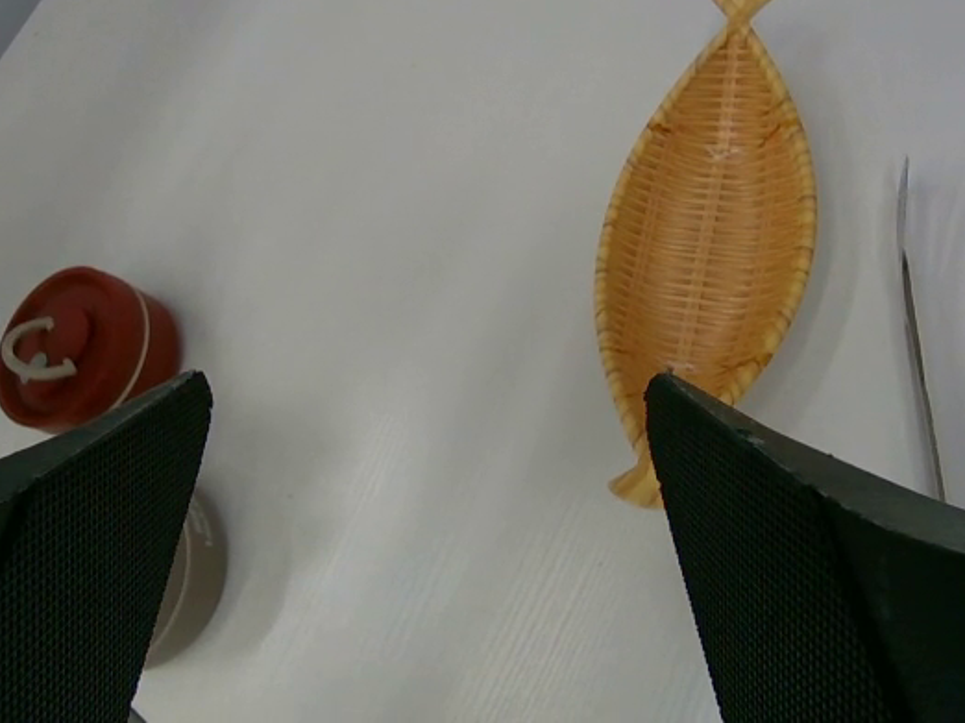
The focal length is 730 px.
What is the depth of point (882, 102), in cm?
40.5
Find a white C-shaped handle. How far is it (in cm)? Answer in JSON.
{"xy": [32, 372], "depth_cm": 47.1}
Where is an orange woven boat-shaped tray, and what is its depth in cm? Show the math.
Pixel: (707, 246)
Edge pixels: (605, 220), (806, 275)
Size in pixels = √((806 - 605)² + (275 - 220)²) = 208 px
Real size ≈ 10.7 cm
Depth = focal length · real size / size in pixels = 730 · 10.7 / 208 = 37.6 cm
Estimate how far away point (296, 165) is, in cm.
55.5
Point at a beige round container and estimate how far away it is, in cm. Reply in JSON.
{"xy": [202, 555], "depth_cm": 42.9}
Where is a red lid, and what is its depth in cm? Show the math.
Pixel: (74, 343)
Edge pixels: (50, 428), (96, 270)
Size in pixels = √((96 - 50)² + (428 - 270)²) = 165 px
Real size ≈ 10.9 cm
Depth = focal length · real size / size in pixels = 730 · 10.9 / 165 = 48.2 cm
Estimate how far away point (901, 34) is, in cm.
41.6
